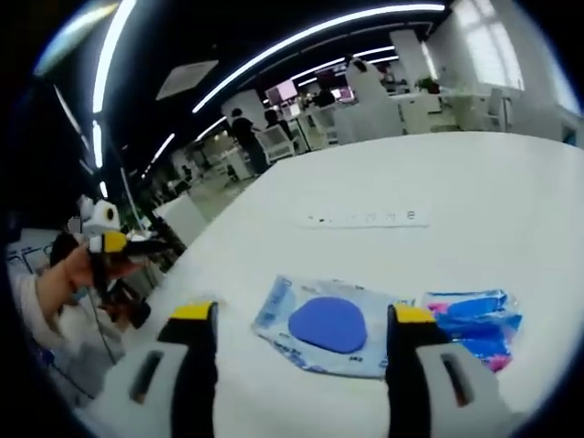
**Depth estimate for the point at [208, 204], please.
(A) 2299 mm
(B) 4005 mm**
(B)

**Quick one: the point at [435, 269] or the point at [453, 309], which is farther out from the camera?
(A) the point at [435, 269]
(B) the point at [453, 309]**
(A)

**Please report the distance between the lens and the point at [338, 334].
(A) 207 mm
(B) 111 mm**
(A)

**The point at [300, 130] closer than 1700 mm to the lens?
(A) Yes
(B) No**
(B)

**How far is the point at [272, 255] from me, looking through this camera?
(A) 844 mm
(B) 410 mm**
(B)

